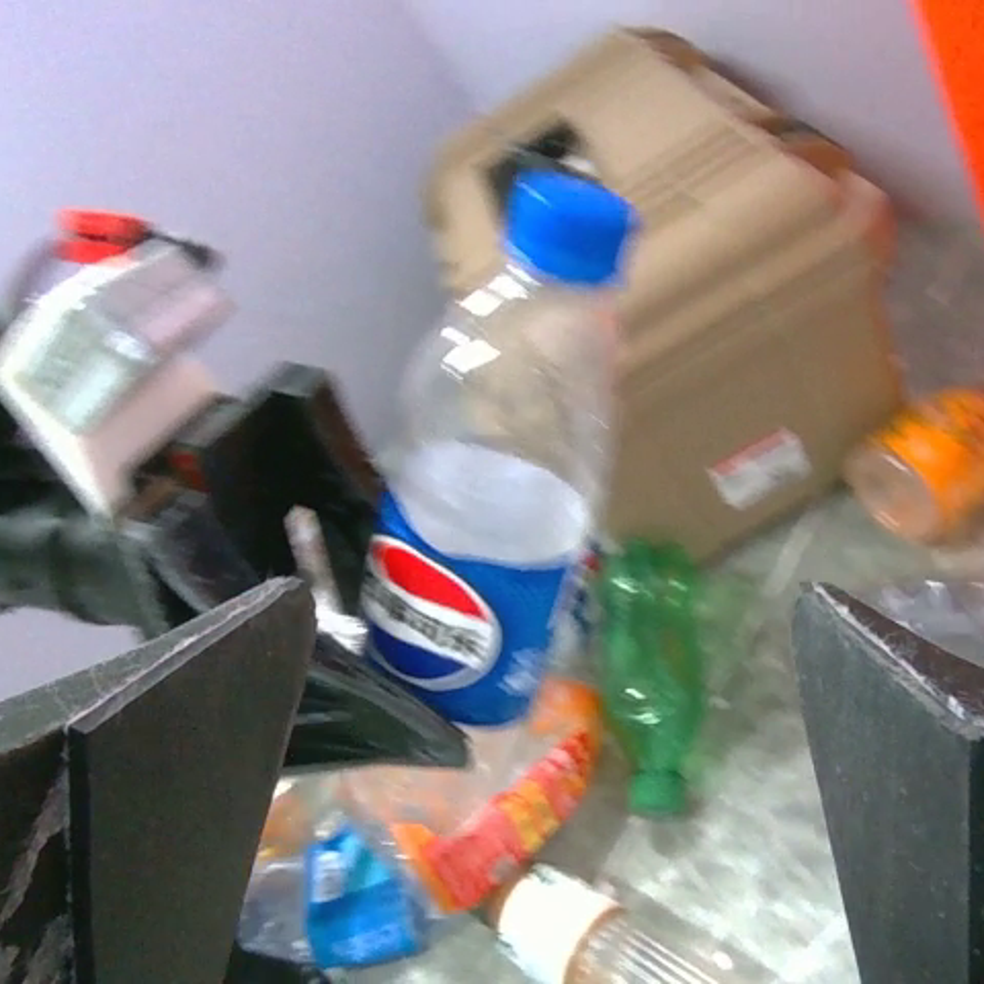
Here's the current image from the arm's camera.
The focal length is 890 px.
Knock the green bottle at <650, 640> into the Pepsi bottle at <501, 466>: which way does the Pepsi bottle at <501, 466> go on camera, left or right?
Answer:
left
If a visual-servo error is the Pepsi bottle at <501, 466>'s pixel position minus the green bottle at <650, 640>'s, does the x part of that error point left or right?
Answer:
left
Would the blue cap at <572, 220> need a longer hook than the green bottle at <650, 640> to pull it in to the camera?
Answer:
no
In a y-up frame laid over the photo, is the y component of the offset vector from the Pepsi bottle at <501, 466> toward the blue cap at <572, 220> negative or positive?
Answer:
positive
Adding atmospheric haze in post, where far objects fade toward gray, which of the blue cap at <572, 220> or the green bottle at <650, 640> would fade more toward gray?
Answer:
the green bottle
